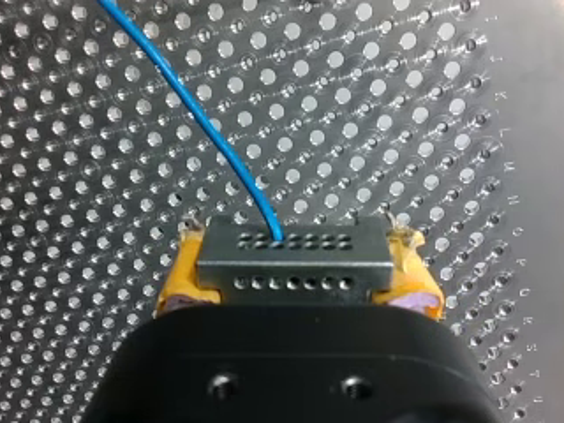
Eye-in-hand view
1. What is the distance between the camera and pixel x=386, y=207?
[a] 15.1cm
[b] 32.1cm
b
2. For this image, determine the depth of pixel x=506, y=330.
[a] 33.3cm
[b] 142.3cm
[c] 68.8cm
a
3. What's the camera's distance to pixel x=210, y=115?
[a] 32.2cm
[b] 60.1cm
a
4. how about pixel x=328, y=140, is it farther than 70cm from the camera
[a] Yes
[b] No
b
